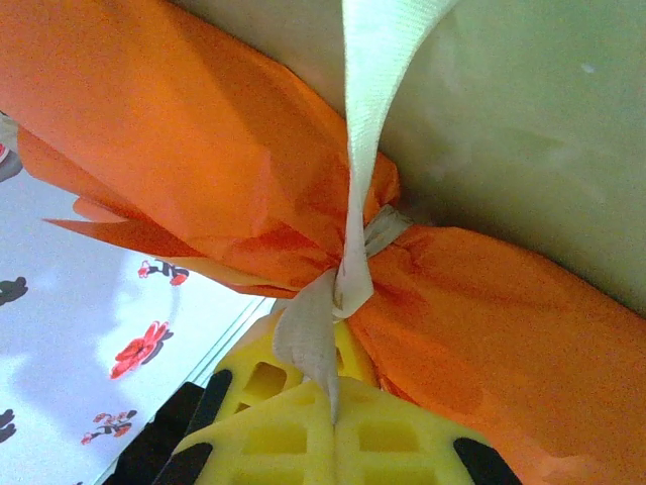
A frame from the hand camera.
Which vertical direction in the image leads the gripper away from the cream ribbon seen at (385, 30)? down
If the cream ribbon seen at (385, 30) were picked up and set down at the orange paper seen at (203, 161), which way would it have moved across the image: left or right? left
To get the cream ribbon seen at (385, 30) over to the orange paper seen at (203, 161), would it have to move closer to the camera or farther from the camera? farther
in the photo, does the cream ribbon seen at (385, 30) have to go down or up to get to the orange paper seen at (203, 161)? down
